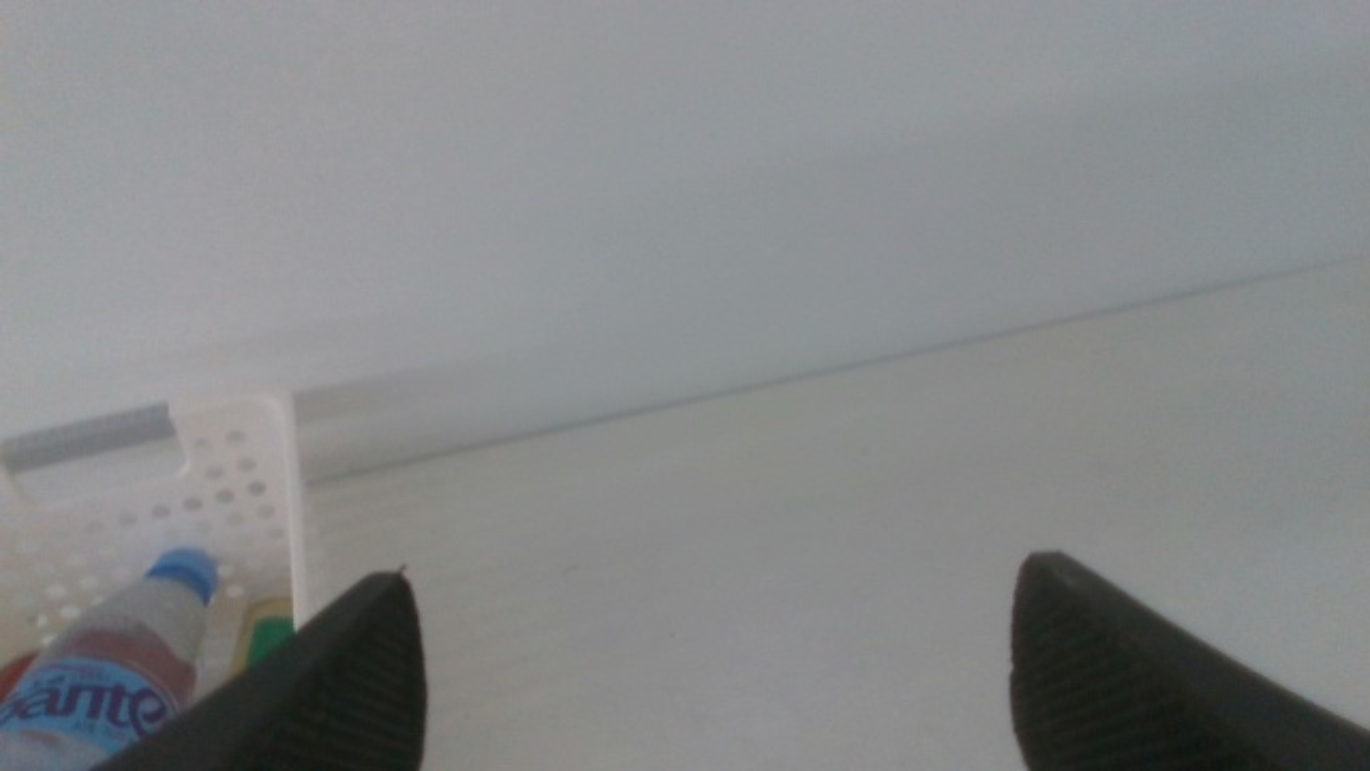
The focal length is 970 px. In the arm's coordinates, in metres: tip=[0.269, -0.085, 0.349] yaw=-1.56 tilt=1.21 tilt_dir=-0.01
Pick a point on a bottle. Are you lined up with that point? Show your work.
Bottle: pixel (108, 684)
Spot straight below the gripper: below the image
Error right in the image ≈ -0.226 m
Error up in the image ≈ 0.144 m
Image right, in the arm's axes = (cos(yaw), sin(yaw)) = (cos(-1.56), sin(-1.56)) = (0.011, -1.000)
Image up, in the arm's axes = (-sin(yaw), cos(yaw)) = (1.000, 0.011)
Move = error right · image right + error up · image up = -0.226 · (0.011, -1.000) + 0.144 · (1.000, 0.011) = (0.142, 0.228) m
Goal = tip + move = (0.269, -0.085) + (0.142, 0.228) = (0.411, 0.143) m
Distance to move = √(0.142² + 0.228²) = 0.269 m
Lined up (within 0.02 m)? 0.269 ≥ 0.02, so no
